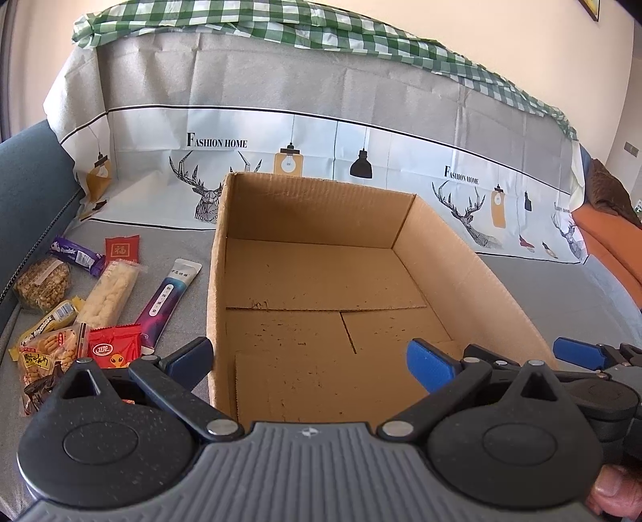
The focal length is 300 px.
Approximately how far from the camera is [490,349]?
277 mm

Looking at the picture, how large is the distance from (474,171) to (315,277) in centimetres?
60.9

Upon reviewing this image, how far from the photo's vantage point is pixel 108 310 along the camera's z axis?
26.7 cm

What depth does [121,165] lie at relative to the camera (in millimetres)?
484

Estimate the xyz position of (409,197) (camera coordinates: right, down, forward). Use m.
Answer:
(0.146, -0.106, 0.422)

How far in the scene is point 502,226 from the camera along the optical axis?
0.74 metres

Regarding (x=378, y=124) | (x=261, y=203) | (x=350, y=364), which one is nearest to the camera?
(x=350, y=364)

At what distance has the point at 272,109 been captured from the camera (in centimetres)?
54.4

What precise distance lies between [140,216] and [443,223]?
47.2 cm

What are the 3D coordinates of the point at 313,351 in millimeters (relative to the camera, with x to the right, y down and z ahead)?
(1, 86, 299)

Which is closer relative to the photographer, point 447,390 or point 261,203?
point 447,390

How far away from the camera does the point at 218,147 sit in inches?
21.69

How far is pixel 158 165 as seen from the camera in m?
0.51

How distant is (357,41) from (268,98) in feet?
0.79

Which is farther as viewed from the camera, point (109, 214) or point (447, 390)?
point (109, 214)

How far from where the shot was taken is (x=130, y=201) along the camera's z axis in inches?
18.08

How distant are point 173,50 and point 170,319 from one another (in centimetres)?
51.6

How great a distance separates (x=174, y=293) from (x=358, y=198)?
275mm

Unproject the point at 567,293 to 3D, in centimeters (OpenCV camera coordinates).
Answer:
(68.0, 6.7, 57.4)

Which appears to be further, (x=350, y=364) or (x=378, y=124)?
(x=378, y=124)

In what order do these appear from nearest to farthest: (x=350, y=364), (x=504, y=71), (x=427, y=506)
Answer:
1. (x=427, y=506)
2. (x=350, y=364)
3. (x=504, y=71)

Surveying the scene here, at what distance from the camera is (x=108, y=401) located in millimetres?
59

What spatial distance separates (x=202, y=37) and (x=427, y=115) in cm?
54.4
